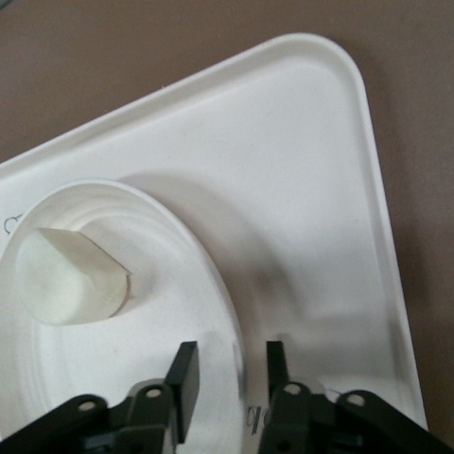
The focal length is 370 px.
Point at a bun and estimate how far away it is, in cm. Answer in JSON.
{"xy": [72, 277], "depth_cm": 18.4}
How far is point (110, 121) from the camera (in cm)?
21.2
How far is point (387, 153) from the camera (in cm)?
15.3
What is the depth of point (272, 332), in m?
0.176
